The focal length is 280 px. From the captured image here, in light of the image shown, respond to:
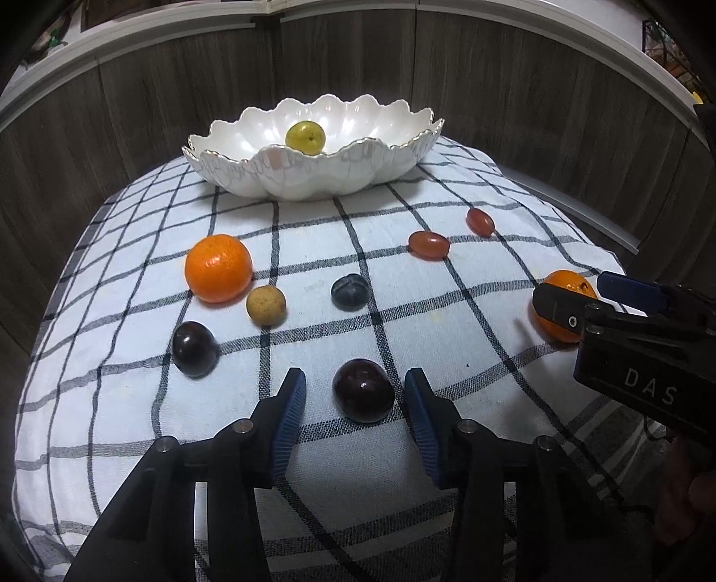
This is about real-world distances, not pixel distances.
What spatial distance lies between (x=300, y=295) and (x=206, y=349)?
2.59 inches

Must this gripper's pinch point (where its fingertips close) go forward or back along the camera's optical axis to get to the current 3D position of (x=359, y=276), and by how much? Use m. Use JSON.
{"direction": "forward", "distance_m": 0.028}

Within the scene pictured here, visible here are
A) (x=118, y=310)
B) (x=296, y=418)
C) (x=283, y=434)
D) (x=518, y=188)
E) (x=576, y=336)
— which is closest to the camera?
(x=283, y=434)

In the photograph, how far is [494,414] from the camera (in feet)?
0.372

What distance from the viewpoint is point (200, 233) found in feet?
0.711

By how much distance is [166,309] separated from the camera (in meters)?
0.159

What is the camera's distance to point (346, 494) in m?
0.094

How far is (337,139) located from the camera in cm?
34.4

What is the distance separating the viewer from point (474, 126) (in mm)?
423

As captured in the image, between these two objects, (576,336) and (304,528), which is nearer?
(304,528)

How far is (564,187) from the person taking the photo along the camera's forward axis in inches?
15.68

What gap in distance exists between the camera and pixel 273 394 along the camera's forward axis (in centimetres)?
12.4

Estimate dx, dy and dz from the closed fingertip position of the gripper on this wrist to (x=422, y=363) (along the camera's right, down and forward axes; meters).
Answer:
(0.035, -0.005, 0.004)

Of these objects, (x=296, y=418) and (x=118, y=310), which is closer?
(x=296, y=418)

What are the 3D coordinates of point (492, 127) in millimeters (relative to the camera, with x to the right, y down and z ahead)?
(271, -344, 403)

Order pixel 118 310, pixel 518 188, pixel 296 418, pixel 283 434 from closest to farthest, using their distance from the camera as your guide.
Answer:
1. pixel 283 434
2. pixel 296 418
3. pixel 118 310
4. pixel 518 188

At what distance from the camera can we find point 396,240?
7.94 inches

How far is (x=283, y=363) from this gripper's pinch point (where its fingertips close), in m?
0.036

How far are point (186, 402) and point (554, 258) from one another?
11.08 inches

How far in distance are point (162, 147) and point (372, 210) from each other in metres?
0.500

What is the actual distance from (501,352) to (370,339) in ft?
0.245

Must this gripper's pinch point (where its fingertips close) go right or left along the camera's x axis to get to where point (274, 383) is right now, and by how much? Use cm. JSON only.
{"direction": "left", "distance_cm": 3.8}

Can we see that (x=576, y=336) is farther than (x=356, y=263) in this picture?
No

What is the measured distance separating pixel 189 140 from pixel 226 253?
20.5 centimetres

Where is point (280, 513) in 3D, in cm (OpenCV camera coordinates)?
(-3.0, 8.7, 8.7)

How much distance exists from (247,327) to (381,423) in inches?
3.58

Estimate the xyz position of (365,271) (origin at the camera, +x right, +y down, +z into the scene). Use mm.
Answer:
(8, -22, 180)
